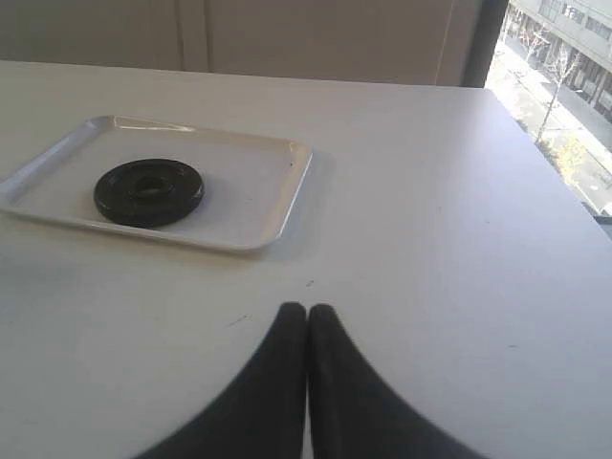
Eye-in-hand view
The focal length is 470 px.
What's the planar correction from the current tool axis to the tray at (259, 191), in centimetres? Left by 3.8 centimetres / down by 6.5 centimetres.
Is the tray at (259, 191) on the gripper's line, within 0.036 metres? Nope.
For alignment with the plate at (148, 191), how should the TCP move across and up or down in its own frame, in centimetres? Left by 13.1 centimetres / down by 5.6 centimetres.
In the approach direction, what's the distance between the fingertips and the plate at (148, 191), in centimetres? Approximately 28.7 centimetres.
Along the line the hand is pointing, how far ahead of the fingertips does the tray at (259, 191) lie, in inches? Approximately 12.4 inches.
